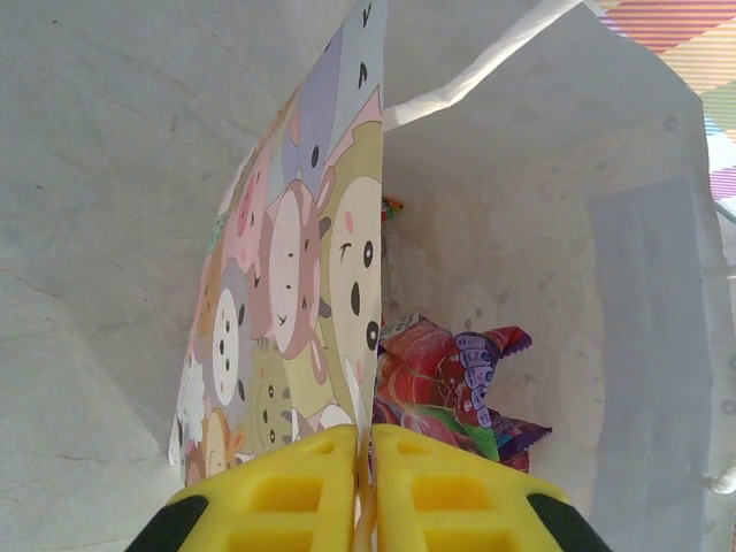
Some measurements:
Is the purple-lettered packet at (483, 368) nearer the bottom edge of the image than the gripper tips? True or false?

False.

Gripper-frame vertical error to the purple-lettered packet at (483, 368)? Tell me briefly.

Go 3.7 cm down.

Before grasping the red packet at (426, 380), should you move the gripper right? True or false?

true

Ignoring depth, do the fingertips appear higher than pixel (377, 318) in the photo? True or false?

False.

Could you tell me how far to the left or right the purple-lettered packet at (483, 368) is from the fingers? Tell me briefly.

Close to 4.7 cm to the right.

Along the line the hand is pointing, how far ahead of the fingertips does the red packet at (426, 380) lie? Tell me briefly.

Approx. 7.5 cm.

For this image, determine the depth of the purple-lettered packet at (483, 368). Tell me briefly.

Looks like 17.7 cm.

